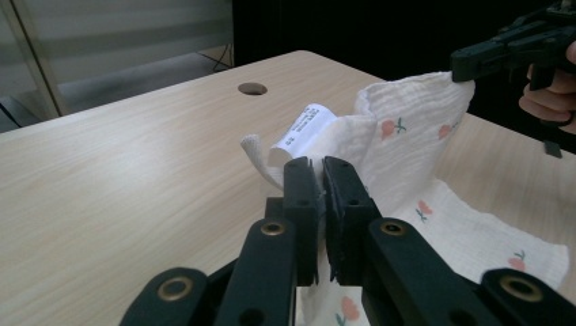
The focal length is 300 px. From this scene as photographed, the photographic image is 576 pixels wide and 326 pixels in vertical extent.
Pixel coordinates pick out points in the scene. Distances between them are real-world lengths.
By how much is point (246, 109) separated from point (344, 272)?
39.0cm

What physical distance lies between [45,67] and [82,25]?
0.736 ft

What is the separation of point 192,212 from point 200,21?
5.518 ft

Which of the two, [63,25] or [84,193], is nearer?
[84,193]

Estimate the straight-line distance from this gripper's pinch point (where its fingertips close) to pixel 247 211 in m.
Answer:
0.188

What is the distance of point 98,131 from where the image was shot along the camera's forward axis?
359 millimetres

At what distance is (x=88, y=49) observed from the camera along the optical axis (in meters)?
1.264

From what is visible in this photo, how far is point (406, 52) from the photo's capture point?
1029mm

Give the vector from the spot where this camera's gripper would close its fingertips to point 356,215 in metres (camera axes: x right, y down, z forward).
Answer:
(0.008, 0.006, -0.039)

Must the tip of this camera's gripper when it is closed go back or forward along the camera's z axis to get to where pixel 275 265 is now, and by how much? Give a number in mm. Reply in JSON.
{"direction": "back", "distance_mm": 54}

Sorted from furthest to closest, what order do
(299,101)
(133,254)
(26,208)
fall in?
1. (299,101)
2. (26,208)
3. (133,254)

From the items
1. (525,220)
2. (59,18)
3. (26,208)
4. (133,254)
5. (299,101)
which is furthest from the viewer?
(59,18)

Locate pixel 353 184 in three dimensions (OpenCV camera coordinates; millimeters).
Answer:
(19, 6, 86)

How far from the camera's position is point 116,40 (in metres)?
1.341

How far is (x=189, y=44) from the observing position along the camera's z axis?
168.2 centimetres

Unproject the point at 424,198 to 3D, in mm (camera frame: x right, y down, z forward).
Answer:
(154, 40, 332)

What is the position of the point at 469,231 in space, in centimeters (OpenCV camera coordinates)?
(18.9, 7.1, 30.5)

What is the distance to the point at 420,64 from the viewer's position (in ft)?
3.322

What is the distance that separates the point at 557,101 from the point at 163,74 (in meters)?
2.044

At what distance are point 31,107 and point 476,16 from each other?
1.791m

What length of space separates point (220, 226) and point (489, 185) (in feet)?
1.092

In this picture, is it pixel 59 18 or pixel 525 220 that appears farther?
pixel 59 18

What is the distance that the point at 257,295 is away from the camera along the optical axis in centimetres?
5.2

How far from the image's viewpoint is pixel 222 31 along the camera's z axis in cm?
183.7

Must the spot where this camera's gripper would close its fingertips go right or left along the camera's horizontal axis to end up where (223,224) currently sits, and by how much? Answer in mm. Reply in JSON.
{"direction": "left", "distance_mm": 70}

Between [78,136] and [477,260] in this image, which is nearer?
[477,260]

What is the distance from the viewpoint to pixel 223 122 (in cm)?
40.7
